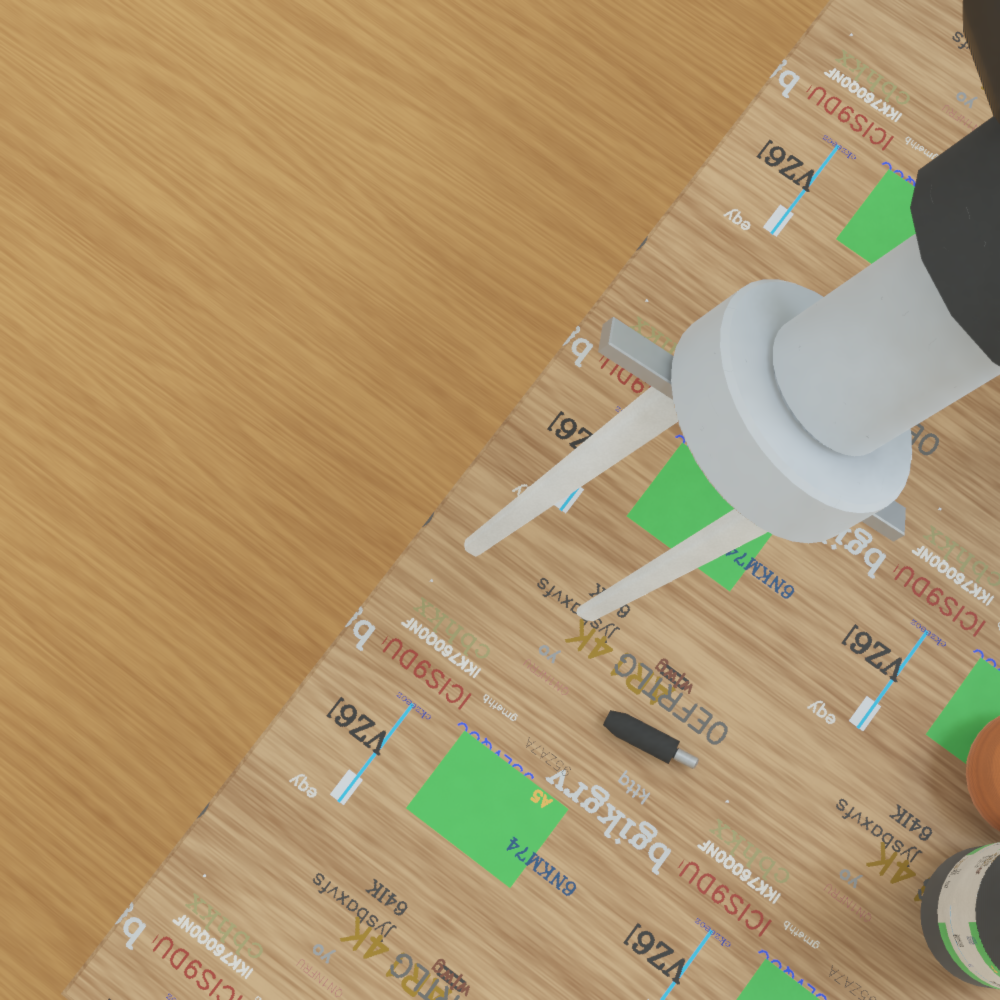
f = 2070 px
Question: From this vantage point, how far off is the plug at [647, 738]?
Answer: 2.9 feet.

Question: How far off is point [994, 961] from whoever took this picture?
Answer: 2.5 feet.

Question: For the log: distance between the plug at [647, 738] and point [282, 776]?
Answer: 0.5 feet.

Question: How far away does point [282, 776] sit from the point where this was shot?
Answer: 3.0 feet.

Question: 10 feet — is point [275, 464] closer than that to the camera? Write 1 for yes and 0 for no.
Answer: 1

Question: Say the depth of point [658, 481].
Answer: 3.1 feet.

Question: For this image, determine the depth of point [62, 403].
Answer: 5.4 feet.

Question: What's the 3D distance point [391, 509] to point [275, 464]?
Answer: 0.3 feet.

